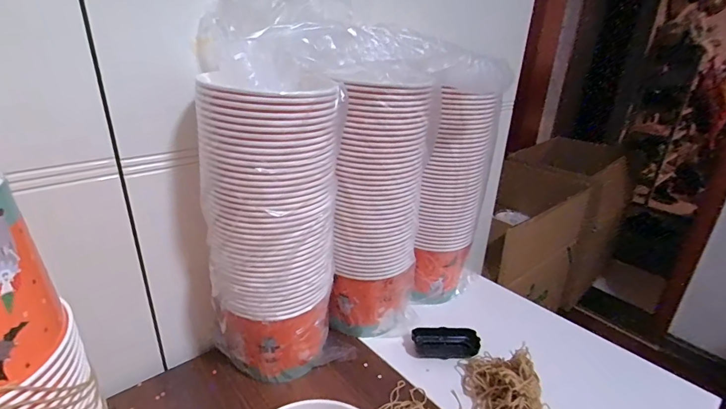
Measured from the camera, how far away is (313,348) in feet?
1.940

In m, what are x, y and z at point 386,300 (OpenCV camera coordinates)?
(0.038, 0.159, 0.640)

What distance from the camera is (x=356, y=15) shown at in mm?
1145

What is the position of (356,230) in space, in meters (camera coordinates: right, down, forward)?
(-0.009, 0.038, 0.580)

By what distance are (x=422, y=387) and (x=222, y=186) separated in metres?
0.418

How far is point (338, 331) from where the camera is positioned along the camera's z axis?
67.7 cm

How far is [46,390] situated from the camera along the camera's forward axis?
11.53 inches

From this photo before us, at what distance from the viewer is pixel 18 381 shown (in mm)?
270

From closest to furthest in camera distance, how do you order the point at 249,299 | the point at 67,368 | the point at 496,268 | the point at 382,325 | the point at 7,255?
the point at 7,255, the point at 67,368, the point at 249,299, the point at 382,325, the point at 496,268

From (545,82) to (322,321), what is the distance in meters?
1.828

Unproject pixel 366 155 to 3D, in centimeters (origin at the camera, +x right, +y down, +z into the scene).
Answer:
(0.5, -6.6, 52.3)

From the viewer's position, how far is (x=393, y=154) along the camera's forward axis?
0.530 metres

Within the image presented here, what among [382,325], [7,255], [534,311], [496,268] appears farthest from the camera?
[496,268]

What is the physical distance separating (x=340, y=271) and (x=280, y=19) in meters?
0.365

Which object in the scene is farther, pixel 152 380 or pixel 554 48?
pixel 554 48

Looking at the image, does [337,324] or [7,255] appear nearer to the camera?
[7,255]

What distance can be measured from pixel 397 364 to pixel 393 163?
1.084 ft

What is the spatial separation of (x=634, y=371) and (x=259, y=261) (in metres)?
0.700

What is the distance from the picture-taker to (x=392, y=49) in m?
0.444

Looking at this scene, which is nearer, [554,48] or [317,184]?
[317,184]

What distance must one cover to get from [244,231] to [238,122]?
13.1 centimetres

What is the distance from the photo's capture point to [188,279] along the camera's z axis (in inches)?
23.02

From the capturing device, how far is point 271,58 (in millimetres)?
432
